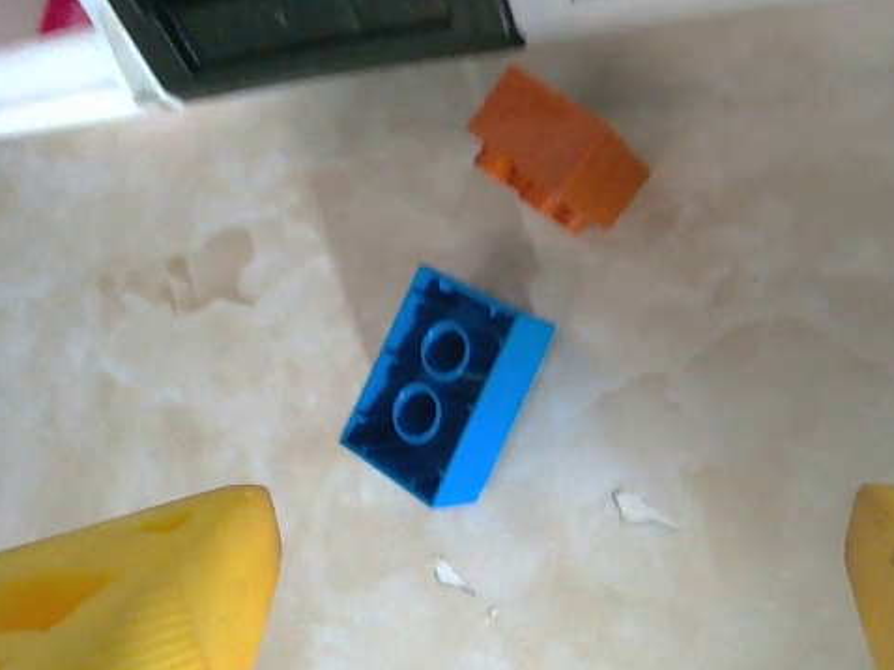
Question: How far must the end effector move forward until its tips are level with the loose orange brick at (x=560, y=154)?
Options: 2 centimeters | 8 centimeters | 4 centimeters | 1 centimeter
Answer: 8 centimeters

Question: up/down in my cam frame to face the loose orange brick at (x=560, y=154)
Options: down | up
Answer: up

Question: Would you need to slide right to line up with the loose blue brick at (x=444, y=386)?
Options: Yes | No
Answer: No

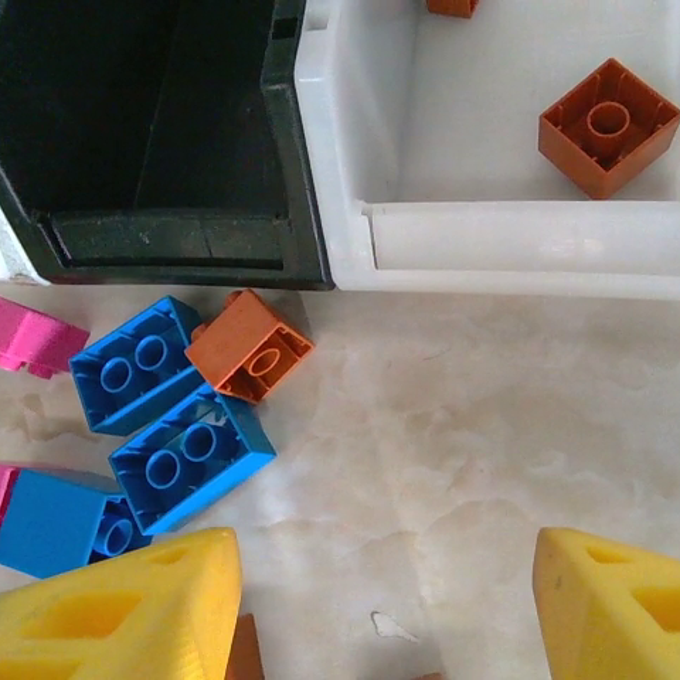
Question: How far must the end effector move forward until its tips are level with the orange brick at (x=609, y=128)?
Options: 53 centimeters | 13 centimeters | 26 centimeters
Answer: 13 centimeters

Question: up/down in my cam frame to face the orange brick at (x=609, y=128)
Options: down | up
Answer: up

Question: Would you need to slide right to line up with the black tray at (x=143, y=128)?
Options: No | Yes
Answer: No

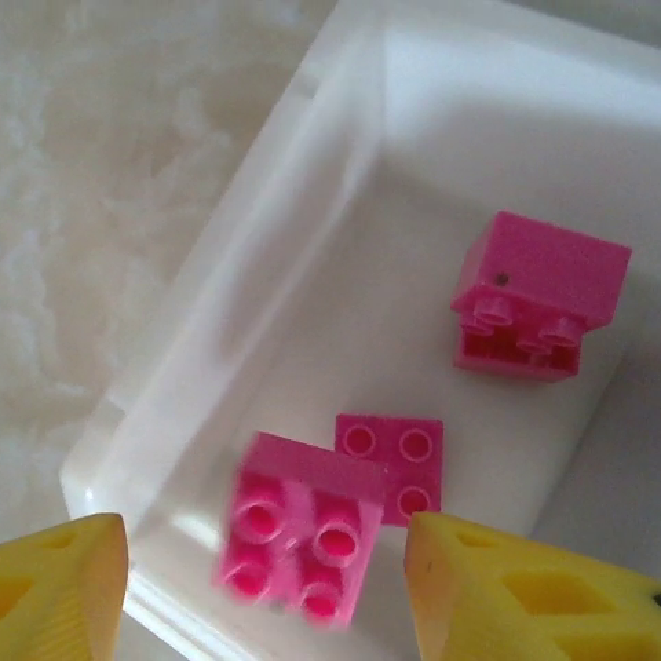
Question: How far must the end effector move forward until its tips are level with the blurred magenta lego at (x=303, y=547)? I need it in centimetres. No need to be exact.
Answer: 2 centimeters

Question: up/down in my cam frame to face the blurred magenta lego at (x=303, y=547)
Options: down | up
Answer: down

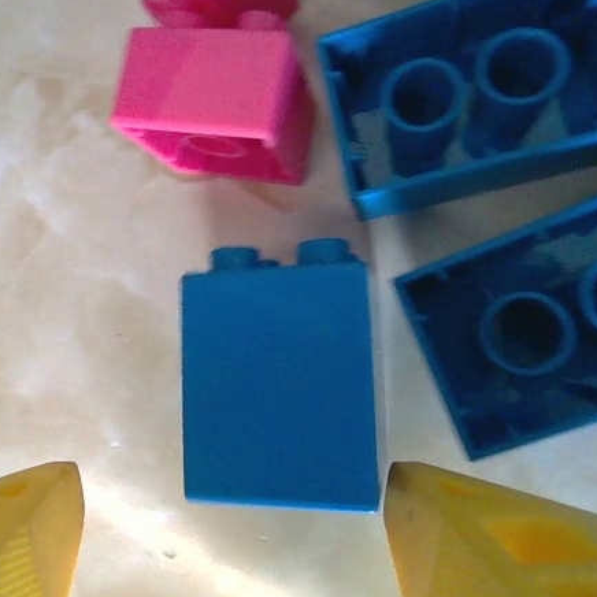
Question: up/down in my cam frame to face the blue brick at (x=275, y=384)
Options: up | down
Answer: up

